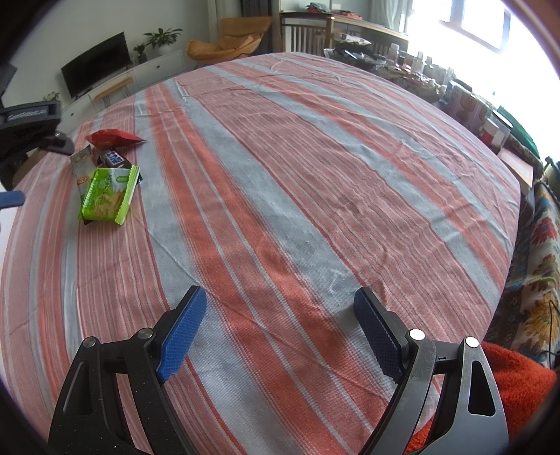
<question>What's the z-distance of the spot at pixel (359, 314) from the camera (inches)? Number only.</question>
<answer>4.1</answer>
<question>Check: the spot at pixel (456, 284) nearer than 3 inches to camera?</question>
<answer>No</answer>
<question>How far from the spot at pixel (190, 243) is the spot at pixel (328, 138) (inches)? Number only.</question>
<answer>6.6</answer>
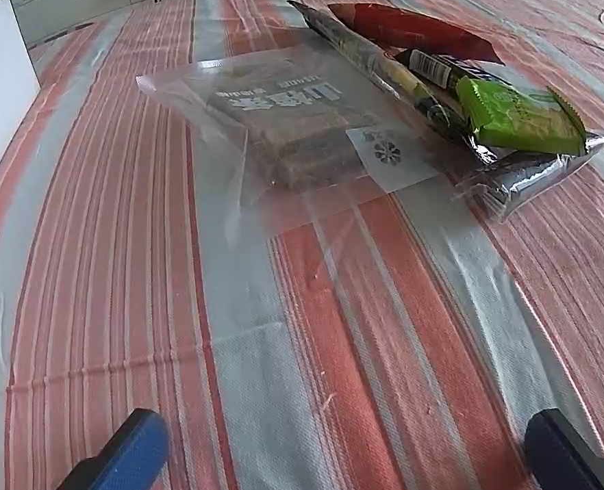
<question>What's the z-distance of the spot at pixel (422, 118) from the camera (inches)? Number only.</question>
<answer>8.2</answer>
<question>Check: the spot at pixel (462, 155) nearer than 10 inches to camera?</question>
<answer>Yes</answer>
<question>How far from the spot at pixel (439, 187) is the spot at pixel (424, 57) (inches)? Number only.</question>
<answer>4.2</answer>
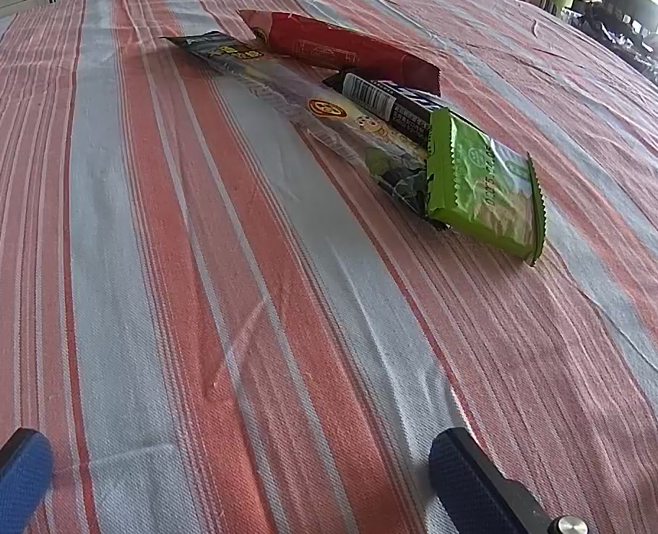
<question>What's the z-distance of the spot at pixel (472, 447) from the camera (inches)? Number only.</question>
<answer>3.9</answer>
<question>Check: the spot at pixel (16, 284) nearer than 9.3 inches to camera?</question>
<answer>Yes</answer>
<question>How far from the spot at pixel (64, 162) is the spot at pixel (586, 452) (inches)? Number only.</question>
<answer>9.4</answer>
